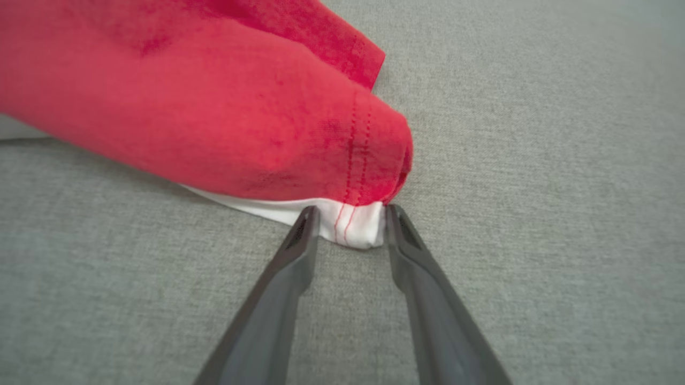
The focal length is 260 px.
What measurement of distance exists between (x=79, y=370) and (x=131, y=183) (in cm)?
6.5

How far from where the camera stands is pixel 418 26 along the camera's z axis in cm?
18.6

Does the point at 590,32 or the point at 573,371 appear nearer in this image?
the point at 573,371

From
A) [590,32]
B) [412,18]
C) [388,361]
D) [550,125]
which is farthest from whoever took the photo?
[590,32]

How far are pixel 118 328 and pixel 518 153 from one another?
0.573 feet

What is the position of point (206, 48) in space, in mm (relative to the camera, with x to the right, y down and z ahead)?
(-61, -65, 117)

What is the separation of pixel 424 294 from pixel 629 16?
43.4 cm

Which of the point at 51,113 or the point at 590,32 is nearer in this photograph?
the point at 51,113

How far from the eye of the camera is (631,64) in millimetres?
194

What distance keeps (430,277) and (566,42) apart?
245mm

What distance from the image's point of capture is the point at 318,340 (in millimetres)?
83

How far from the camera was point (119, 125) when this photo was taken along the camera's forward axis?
9.9cm

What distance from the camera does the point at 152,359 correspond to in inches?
3.07

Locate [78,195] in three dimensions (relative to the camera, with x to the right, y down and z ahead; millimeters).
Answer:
(-104, 1, 100)

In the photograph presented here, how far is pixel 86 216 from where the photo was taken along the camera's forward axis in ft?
0.32

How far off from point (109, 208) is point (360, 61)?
0.438 ft

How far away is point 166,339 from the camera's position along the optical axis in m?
0.08

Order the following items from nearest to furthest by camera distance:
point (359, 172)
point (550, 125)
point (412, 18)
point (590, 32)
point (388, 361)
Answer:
point (388, 361) → point (359, 172) → point (550, 125) → point (412, 18) → point (590, 32)

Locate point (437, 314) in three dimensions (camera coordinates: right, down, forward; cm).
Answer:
(2.3, 3.0, 6.3)

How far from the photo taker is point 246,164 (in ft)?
0.33

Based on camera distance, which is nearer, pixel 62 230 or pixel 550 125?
pixel 62 230

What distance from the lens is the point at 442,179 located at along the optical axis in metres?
0.12

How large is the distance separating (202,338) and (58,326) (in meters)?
0.05
